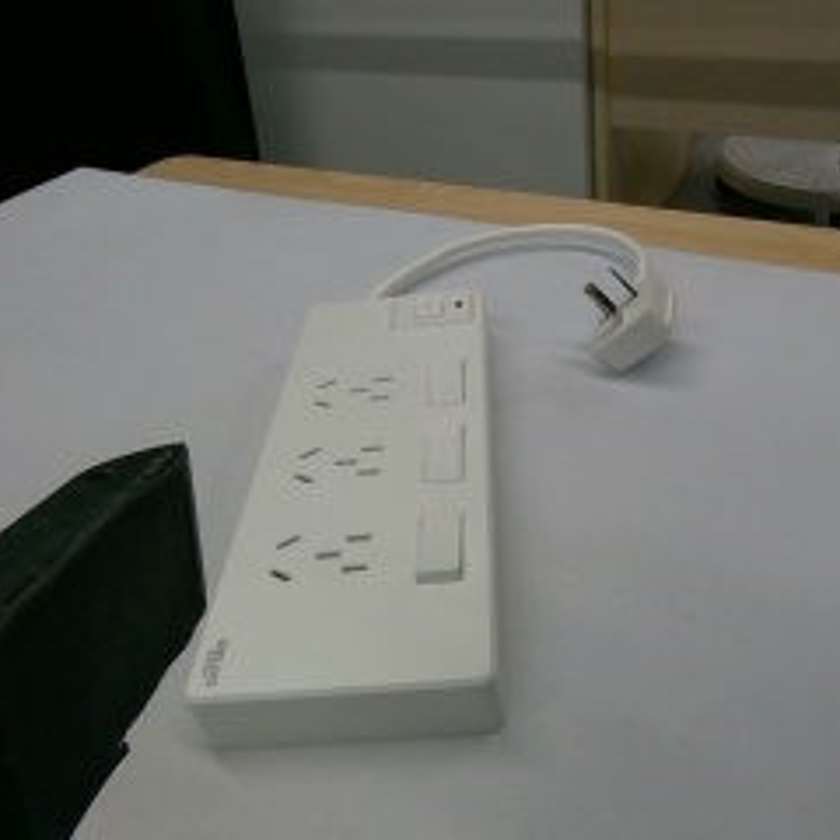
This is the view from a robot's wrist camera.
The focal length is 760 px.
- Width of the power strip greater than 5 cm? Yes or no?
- yes
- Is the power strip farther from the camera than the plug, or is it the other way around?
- the plug
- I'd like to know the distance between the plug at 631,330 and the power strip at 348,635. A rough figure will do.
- roughly 18 cm
